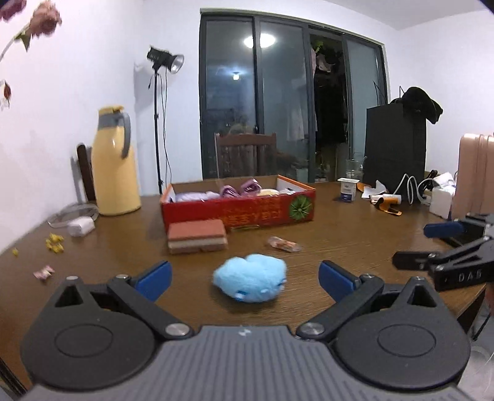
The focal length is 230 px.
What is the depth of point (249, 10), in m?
1.752
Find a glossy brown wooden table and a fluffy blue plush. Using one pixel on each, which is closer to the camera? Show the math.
Glossy brown wooden table: at (355, 234), depth ~ 43.1 cm
Fluffy blue plush: at (249, 281), depth ~ 24.8 cm
Depths: 24.8 < 43.1
Closer to the camera: fluffy blue plush
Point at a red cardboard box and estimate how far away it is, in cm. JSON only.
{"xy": [239, 209], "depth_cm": 46.4}
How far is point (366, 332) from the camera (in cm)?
5.3
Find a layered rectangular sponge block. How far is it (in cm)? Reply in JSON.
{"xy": [197, 236], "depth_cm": 37.9}
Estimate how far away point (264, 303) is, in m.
0.257
